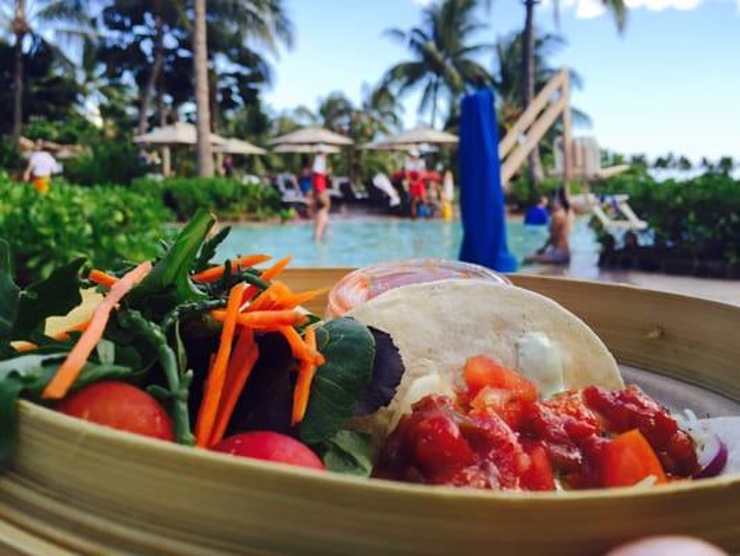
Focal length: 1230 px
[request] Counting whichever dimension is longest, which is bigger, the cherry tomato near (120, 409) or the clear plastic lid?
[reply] The clear plastic lid
